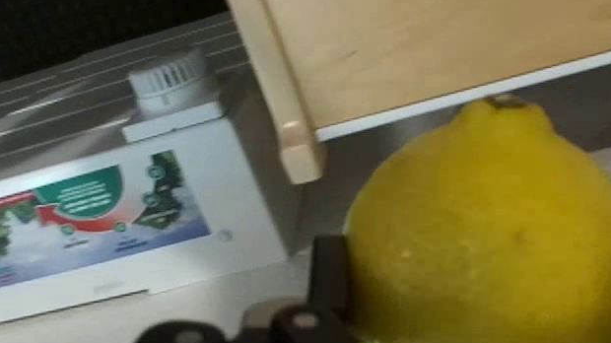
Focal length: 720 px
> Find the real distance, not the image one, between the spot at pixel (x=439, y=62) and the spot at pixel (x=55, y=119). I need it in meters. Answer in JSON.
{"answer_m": 0.440}
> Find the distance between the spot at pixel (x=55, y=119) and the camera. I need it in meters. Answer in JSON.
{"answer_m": 0.714}
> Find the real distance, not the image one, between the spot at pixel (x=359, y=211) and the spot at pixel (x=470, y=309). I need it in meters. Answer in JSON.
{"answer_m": 0.032}
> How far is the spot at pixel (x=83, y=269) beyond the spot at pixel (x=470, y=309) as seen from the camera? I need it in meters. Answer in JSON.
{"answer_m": 0.473}
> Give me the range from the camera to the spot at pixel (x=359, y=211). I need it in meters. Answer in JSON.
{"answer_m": 0.151}
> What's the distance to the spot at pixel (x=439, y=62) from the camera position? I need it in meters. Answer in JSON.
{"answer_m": 0.403}
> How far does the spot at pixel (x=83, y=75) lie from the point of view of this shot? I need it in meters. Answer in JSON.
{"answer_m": 0.863}
